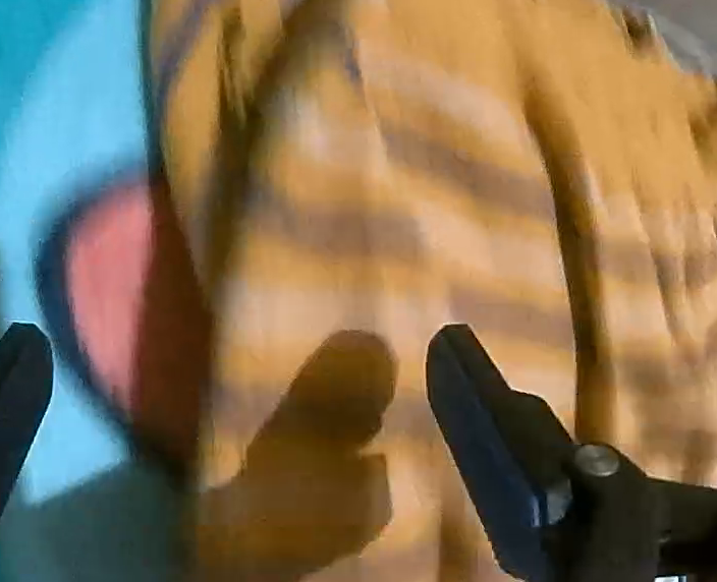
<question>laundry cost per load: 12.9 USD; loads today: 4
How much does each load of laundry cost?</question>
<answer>Each load of laundry costs 12.9 USD.</answer>
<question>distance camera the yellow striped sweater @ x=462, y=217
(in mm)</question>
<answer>The estimated depth of the yellow striped sweater @ x=462, y=217 from the camera is 182 millimeters.</answer>
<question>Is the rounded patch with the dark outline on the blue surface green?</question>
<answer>No, it's pink or red.</answer>
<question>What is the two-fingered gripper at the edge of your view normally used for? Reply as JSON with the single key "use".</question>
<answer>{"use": "grasping and holding objects"}</answer>
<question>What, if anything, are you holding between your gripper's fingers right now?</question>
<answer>I don't appear to be holding anything, as my fingers are open with a gap between them.</answer>
